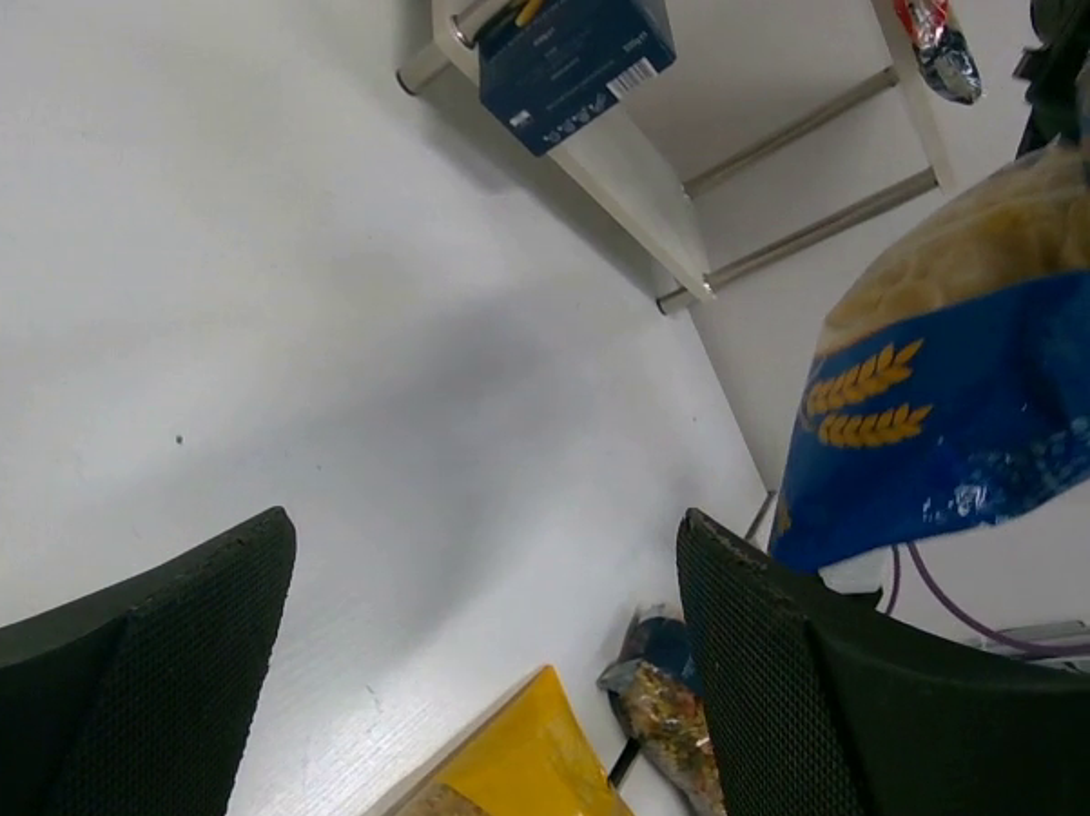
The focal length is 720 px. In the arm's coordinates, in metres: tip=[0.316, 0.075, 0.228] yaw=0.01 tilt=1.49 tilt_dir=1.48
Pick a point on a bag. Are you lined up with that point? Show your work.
Bag: at (523, 798)
Going straight down, the gripper lands at: (77, 680)
Offset right in the image ~ 0.220 m
Offset up in the image ~ -0.025 m
Image right, in the arm's axes = (cos(yaw), sin(yaw)) = (cos(0.01), sin(0.01)) = (1.000, 0.010)
Image up, in the arm's axes = (-sin(yaw), cos(yaw)) = (-0.010, 1.000)
Move = offset right * image right + offset up * image up = 0.220 * (1.000, 0.010) + (-0.025) * (-0.010, 1.000) = (0.220, -0.023) m
Target = tip + move = (0.316, 0.075) + (0.220, -0.023) = (0.536, 0.052) m
Length of the move = sqrt(0.220**2 + (-0.023)**2) = 0.221 m
Lined up (within 0.02 m)? 0.221 >= 0.02, so no
